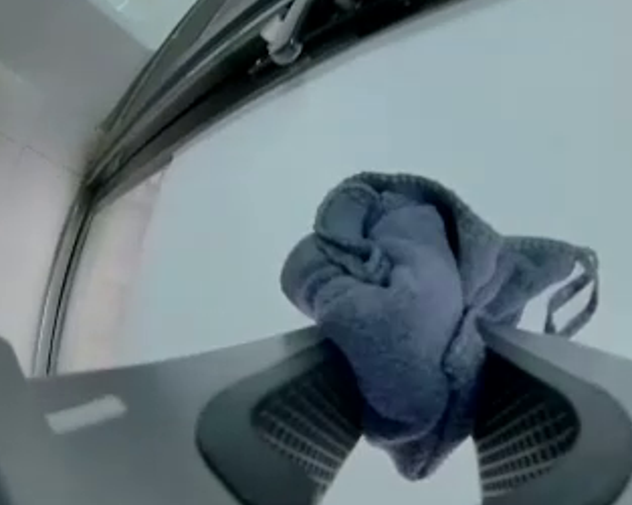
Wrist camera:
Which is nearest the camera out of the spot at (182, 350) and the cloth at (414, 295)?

cloth at (414, 295)

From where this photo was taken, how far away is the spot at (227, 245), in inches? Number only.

10.9

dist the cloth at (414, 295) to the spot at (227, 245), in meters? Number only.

0.217

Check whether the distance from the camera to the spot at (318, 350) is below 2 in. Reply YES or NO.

NO

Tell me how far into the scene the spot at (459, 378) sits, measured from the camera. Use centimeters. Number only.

8.9

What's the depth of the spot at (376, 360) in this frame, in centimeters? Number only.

9.2

